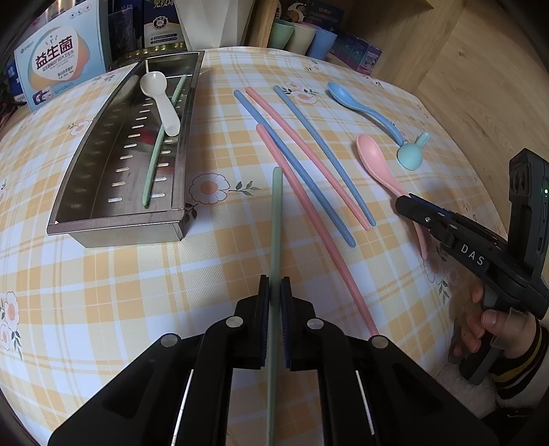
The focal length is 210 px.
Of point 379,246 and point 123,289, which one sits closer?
point 123,289

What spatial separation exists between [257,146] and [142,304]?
160mm

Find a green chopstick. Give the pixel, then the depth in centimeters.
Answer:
(276,219), 15.4 centimeters

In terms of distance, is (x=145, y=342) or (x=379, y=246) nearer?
(x=145, y=342)

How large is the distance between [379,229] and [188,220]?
157mm

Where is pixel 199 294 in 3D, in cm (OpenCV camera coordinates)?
(-4.5, 4.0, 11.9)

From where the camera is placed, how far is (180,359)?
61 millimetres

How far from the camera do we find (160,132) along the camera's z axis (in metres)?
0.168

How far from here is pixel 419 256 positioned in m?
0.170

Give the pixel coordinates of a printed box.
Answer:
(58, 58)

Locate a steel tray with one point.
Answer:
(85,219)

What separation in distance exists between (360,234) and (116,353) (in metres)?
0.200

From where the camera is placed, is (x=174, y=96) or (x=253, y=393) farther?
(x=174, y=96)

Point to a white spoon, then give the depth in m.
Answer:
[159, 100], 0.169 m

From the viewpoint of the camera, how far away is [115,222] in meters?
0.087

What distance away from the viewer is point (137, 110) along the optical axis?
0.183 m

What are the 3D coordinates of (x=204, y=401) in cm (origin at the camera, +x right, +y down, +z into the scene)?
(-1.9, 4.7, 4.1)

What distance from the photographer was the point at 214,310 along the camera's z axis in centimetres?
11.6

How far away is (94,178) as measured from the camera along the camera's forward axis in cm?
12.8

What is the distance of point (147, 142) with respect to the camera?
163 mm

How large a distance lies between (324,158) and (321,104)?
0.122m
